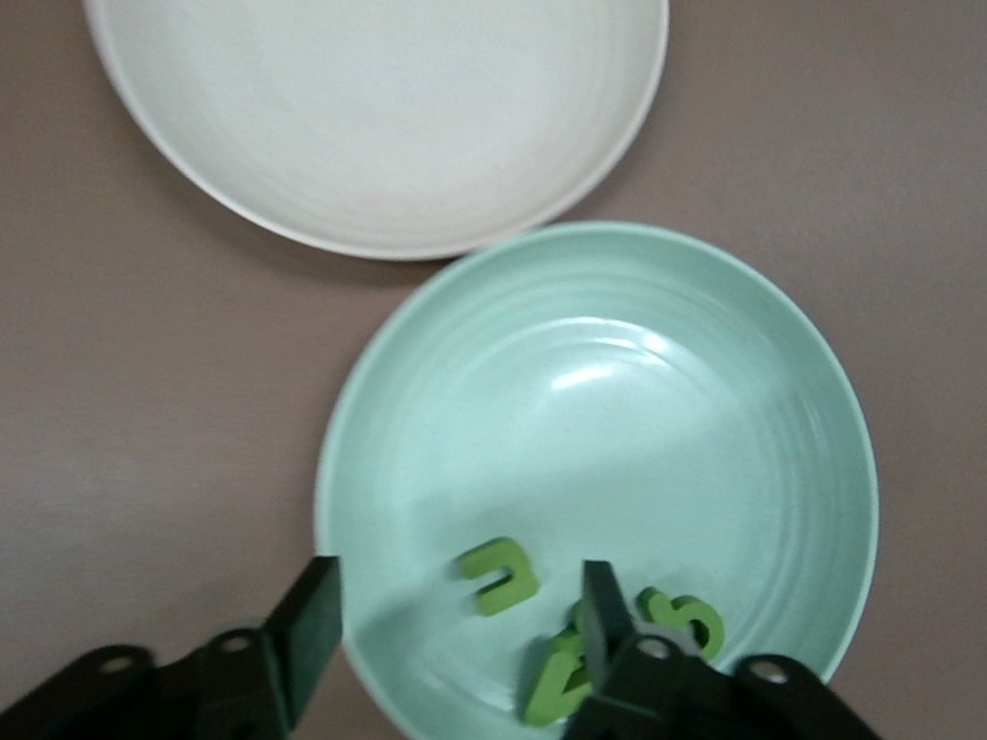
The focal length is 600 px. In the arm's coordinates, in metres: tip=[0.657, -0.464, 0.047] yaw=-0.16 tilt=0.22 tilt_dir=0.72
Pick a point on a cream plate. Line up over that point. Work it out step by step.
Cream plate: pixel (386, 124)
Where the gripper would land: (450, 566)
Error right in the image ≈ -0.022 m
Error up in the image ≈ 0.159 m
Image right, in the arm's axes = (cos(yaw), sin(yaw)) = (cos(-0.16), sin(-0.16)) = (0.987, -0.159)
Image up, in the arm's axes = (-sin(yaw), cos(yaw)) = (0.159, 0.987)
Move = error right · image right + error up · image up = -0.022 · (0.987, -0.159) + 0.159 · (0.159, 0.987) = (0.004, 0.160) m
Goal = tip + move = (0.657, -0.464) + (0.004, 0.160) = (0.661, -0.304) m
Length of the move = √(0.004² + 0.160²) = 0.160 m
Already lined up (within 0.02 m)? 0.160 ≥ 0.02, so no
